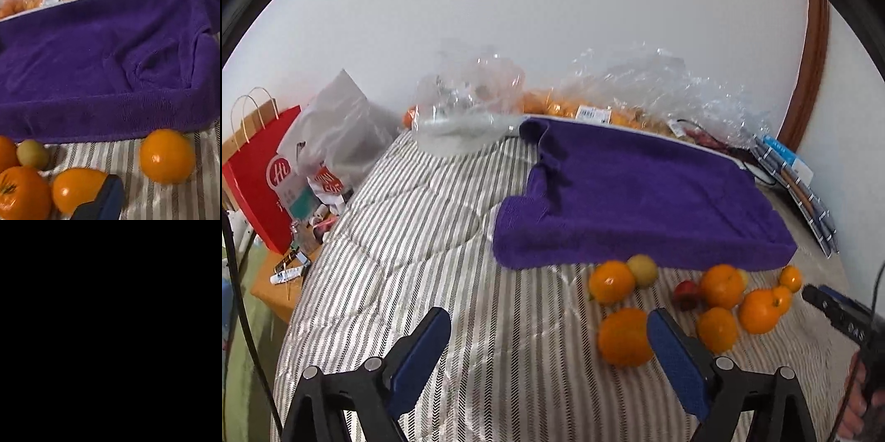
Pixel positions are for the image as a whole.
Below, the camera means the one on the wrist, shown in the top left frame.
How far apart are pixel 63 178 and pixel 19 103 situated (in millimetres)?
81

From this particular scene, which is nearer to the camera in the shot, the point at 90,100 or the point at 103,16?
the point at 90,100

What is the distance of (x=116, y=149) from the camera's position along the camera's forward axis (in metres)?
0.19

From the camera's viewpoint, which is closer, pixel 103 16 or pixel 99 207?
pixel 99 207

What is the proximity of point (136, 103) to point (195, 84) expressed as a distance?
41 millimetres

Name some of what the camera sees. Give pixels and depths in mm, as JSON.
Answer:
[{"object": "lone orange", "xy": [166, 155], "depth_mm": 147}, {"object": "purple towel-covered tray", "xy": [90, 64], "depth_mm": 273}]

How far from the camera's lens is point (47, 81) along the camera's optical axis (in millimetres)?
277

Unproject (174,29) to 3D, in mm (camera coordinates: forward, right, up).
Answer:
(268, 67, 88)

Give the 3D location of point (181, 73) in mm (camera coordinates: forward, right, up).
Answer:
(213, 59, 31)

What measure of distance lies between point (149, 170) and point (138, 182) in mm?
22

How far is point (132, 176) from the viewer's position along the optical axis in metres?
0.17

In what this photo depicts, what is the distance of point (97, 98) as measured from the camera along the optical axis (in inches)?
7.03

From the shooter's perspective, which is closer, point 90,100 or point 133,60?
point 90,100

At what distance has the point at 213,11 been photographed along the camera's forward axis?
26.7cm

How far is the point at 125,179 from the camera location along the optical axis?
0.17m

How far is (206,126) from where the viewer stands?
0.586ft

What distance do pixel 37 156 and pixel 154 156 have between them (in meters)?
0.09

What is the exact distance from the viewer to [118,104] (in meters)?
0.17
